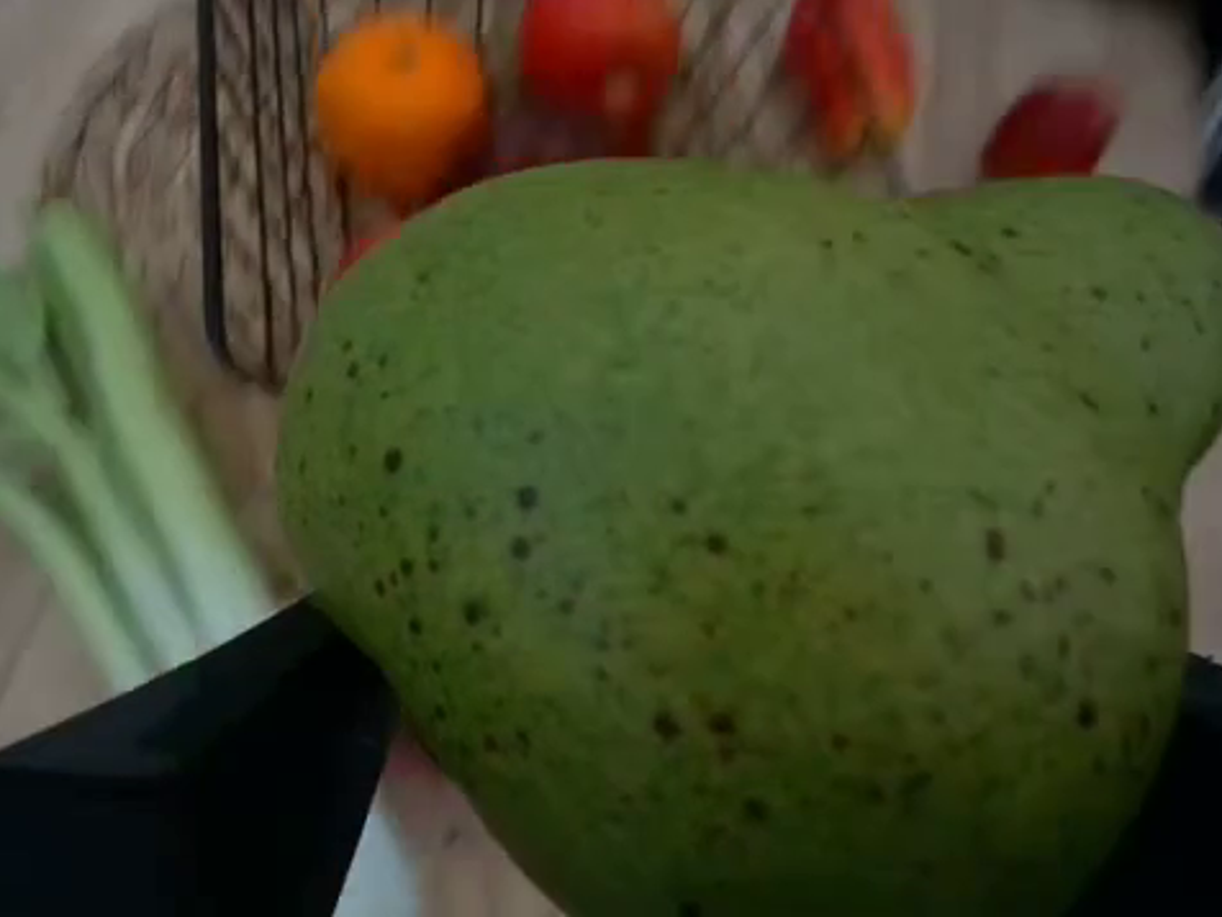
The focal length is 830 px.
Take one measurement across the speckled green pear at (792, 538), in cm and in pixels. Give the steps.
True span ~ 7.8 cm
Edges: (293, 538), (1182, 538)
Apparent span = 1182 - 293 = 889 px
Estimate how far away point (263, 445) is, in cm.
33.5
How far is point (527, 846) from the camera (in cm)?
7.3
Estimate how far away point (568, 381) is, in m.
0.066
